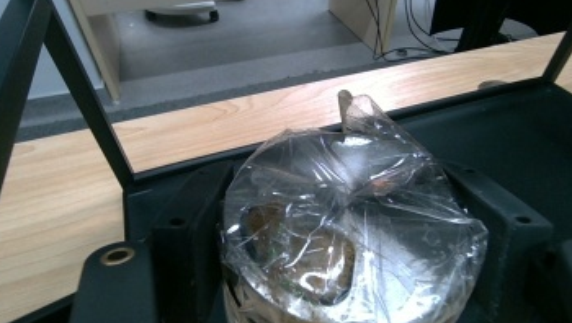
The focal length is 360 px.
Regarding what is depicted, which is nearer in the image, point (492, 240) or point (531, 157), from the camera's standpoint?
point (492, 240)

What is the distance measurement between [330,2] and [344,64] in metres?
0.64

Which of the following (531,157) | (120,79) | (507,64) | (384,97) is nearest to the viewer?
(531,157)

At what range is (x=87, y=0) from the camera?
1.27 meters

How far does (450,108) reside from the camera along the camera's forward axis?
0.30m

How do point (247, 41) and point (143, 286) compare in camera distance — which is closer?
point (143, 286)

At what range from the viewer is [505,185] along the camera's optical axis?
246 mm

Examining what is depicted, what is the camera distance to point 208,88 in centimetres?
161.3

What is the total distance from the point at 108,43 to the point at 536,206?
1764 millimetres

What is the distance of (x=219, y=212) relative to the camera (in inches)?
3.18

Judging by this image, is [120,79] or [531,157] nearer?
[531,157]

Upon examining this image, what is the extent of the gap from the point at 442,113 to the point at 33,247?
31.8 cm

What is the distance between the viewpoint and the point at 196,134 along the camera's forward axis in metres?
0.30

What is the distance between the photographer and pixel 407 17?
80.30 inches

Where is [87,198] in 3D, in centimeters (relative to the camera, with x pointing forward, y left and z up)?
(25.7, 14.2, -2.6)

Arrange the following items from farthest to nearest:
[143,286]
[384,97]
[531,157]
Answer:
[384,97] > [531,157] > [143,286]

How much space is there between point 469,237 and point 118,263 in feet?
0.22

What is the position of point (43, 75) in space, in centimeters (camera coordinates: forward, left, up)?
(135.3, 91.0, 32.2)

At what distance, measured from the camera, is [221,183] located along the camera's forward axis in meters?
0.09

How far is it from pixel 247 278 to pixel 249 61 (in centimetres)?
182.4

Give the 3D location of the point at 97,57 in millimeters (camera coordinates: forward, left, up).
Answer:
(1399, 733, 404)

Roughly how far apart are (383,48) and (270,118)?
1623 mm

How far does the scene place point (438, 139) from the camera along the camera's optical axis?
27.7cm
